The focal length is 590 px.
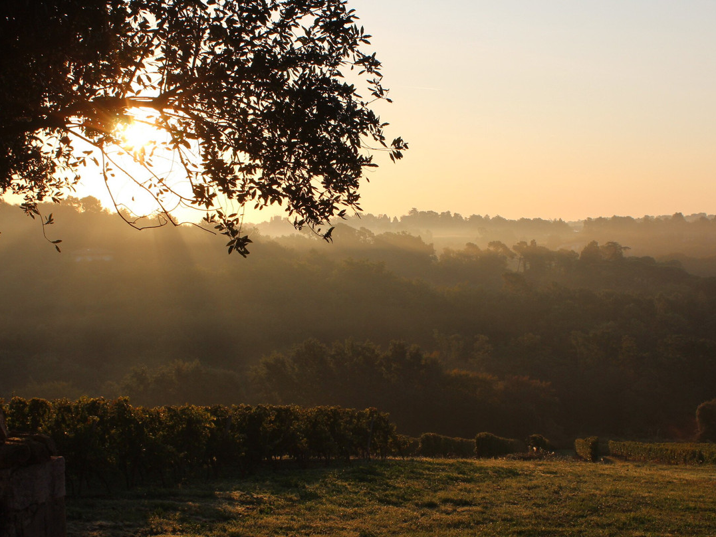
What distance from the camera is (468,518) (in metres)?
10.6

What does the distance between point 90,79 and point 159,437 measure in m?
8.37

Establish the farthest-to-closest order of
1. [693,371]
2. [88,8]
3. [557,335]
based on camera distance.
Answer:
[557,335] → [693,371] → [88,8]

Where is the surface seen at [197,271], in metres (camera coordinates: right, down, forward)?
(-20.68, 0.39, 76.49)

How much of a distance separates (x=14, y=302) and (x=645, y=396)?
2665 inches

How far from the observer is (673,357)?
65270 mm

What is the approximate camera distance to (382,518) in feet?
34.2

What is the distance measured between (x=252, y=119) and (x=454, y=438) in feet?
85.0

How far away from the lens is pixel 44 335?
185 feet

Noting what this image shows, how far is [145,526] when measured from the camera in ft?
29.1

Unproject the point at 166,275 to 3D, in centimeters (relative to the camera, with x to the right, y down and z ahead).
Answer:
(-2415, 88, 7474)

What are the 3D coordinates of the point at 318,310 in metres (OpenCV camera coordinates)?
(-5.03, 5.41, 75.93)

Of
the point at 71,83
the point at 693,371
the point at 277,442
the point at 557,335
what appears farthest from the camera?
the point at 557,335

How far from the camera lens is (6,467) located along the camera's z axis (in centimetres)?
580

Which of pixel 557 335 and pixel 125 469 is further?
pixel 557 335

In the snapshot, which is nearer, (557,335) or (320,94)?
(320,94)

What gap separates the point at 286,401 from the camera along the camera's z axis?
44778mm

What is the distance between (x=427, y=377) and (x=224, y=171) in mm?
42620

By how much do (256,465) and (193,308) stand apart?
55.3 metres

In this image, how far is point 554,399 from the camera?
54323 millimetres

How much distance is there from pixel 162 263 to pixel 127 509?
2799 inches

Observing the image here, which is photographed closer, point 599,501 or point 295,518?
point 295,518

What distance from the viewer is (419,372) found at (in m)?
47.9
